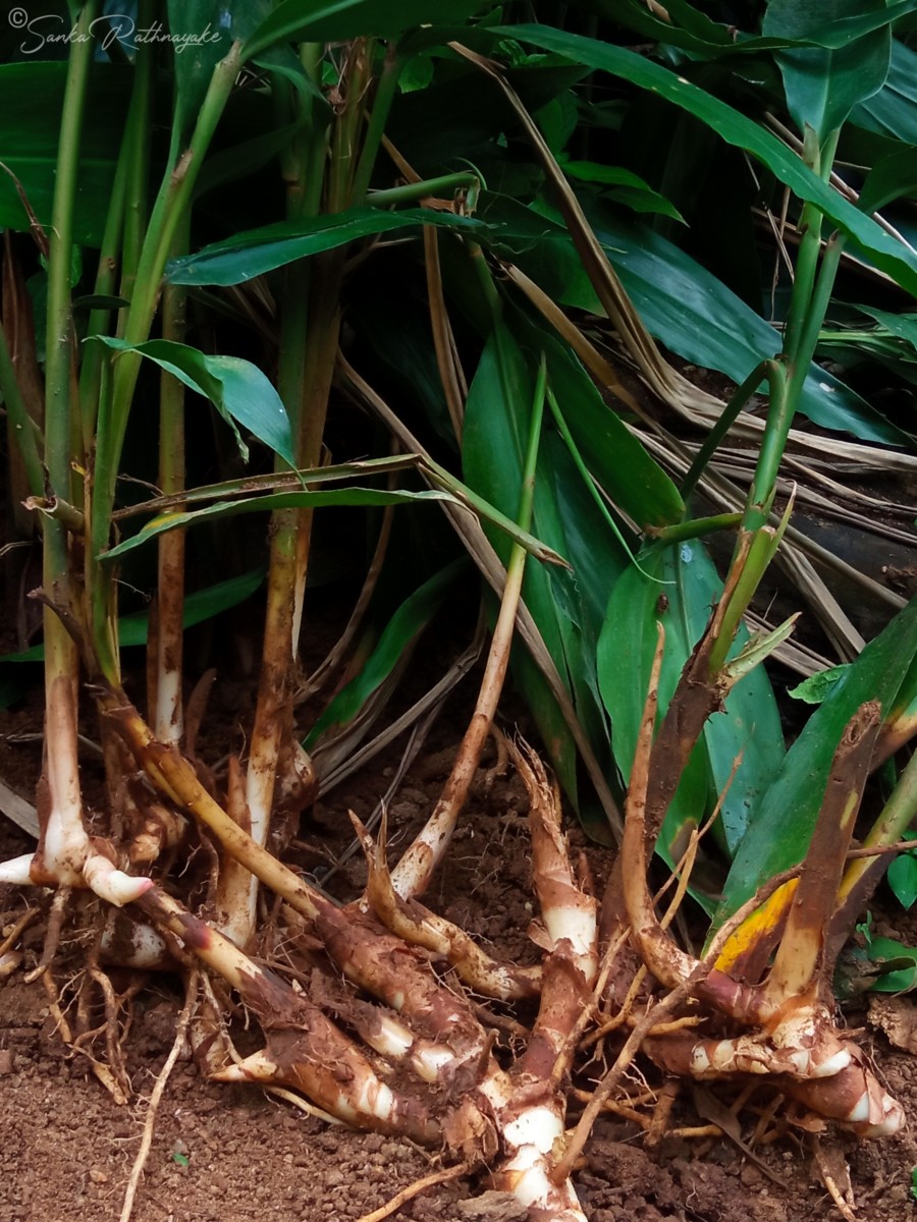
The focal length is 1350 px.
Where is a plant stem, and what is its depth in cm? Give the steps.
Pixel: (140, 331)
Edges: (105, 673), (237, 43)
Size in the image = √((237 - 105)² + (673 - 43)²) = 644 px
Physical size ≈ 26.8 cm
Distance from the camera = focal length × physical size / size in the image = 1350 × 26.8 / 644 = 56.2 cm
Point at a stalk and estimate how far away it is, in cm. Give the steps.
Pixel: (283, 521)
Edges: (240, 943), (314, 51)
Size in the image = √((314 - 240)² + (943 - 51)²) = 895 px
Physical size ≈ 42.3 cm
Distance from the camera = focal length × physical size / size in the image = 1350 × 42.3 / 895 = 63.8 cm
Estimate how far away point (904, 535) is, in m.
0.773
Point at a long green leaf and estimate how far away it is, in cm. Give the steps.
Pixel: (557, 528)
Edges: (499, 323), (605, 829)
Size in the image = √((605 - 499)² + (829 - 323)²) = 517 px
Physical size ≈ 26.9 cm
Distance from the camera = focal length × physical size / size in the image = 1350 × 26.9 / 517 = 70.2 cm
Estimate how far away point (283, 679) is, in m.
0.634
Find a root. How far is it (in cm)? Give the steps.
Pixel: (51, 934)
Edges: (32, 983), (66, 887)
Size in the image = √((66 - 32)² + (983 - 887)²) = 102 px
Physical size ≈ 4.4 cm
Distance from the camera = focal length × physical size / size in the image = 1350 × 4.4 / 102 = 58.2 cm
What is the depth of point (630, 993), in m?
0.578
